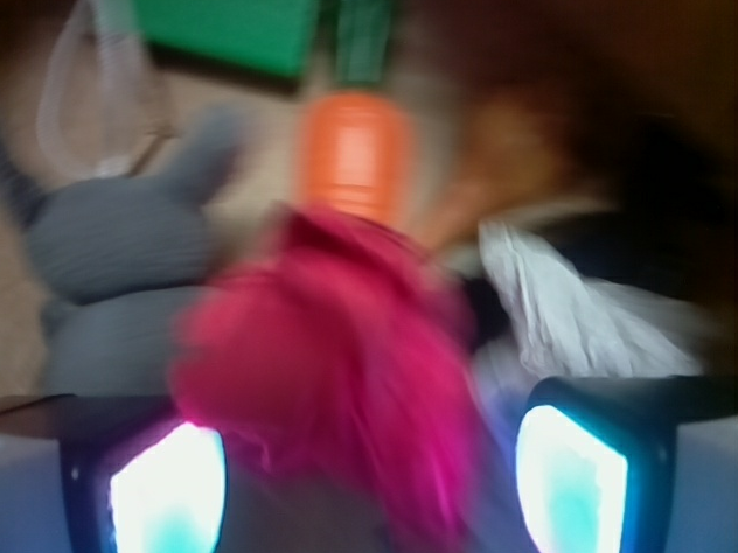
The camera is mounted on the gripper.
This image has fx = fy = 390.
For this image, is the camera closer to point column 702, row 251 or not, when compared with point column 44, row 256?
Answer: No
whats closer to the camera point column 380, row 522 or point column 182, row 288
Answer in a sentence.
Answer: Point column 182, row 288 is in front.
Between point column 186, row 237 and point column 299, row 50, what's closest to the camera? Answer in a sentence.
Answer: Point column 186, row 237 sits closer.
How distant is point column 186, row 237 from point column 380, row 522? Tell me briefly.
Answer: About 92 mm apart.
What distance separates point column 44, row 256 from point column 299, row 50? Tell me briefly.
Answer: Close to 85 mm.
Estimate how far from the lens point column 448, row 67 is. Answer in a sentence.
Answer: The depth is 122 mm.
